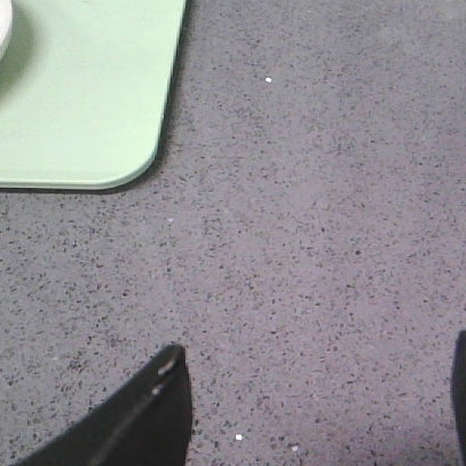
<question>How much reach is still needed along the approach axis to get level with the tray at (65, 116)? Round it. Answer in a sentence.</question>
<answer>The forward distance from the fingertips along the gripper's pointing direction to the tray at (65, 116) is 12 inches.</answer>
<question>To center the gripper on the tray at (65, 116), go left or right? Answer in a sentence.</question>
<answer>Relative to the end effector, the tray at (65, 116) falls on the left.</answer>
